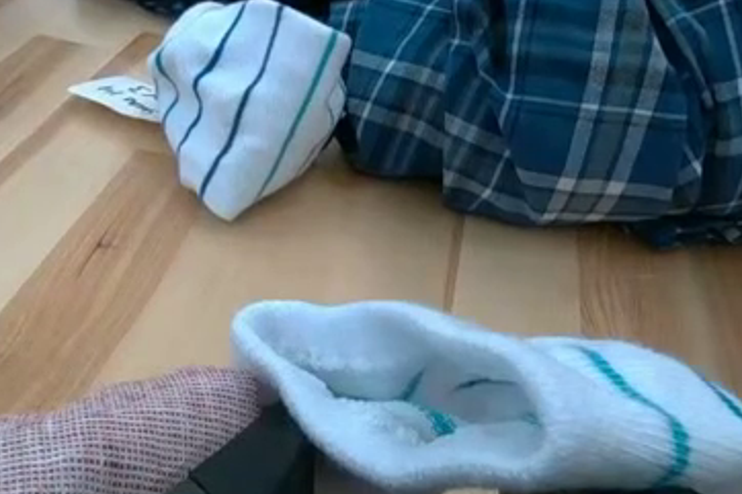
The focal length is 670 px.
Suppose the pink garment located at [11, 484] gets bumped leftward in the photo. Does that move it toward the centre?
1) yes 2) no
2) no
Pulling the pink garment located at [11, 484] toward the side edge of the photo it's closest to: left or right?
1) left 2) right
1) left
Would shoving the blue plaid garment located at [718, 85] leftward bring it closer to the middle of the picture?
1) no 2) yes
2) yes
